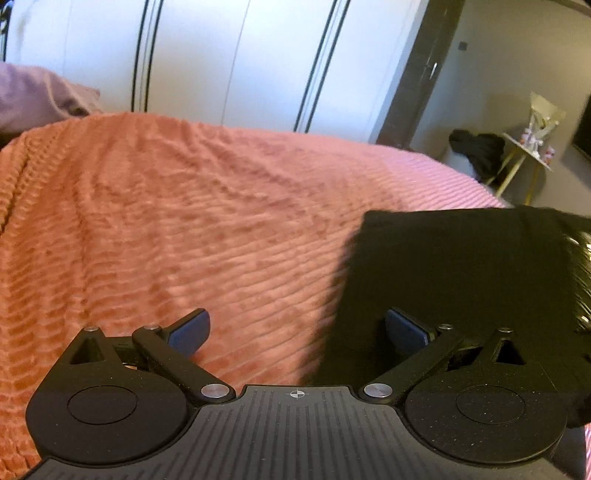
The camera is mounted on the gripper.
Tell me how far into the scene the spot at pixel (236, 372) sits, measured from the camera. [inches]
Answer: 8.1
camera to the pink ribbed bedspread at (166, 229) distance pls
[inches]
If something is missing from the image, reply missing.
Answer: 11.6
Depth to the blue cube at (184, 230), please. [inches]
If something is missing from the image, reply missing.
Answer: missing
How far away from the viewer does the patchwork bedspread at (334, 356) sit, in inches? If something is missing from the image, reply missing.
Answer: missing
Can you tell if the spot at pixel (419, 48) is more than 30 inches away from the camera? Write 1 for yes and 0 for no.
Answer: 1
